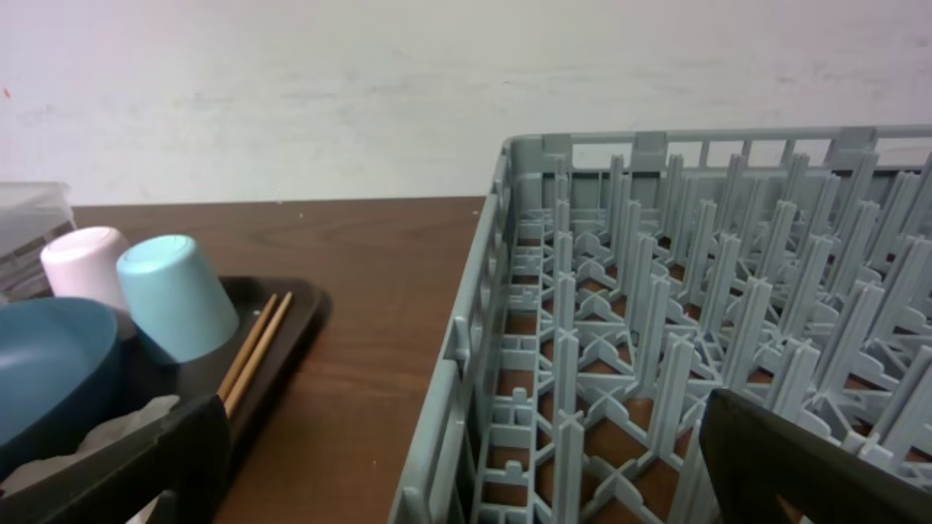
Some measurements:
Question for the scene: gripper goes 60 centimetres ahead in its facing direction — is the white cup located at (x=80, y=262) still beyond it?
[a] No [b] Yes
Answer: a
How far are the pincers' tips from the light blue cup located at (x=176, y=297)?
[a] 33.3 centimetres [b] 21.6 centimetres
Answer: a
Relative to the hand, does the white cup located at (x=80, y=262) fall on the left or right?
[a] left [b] right
Answer: a
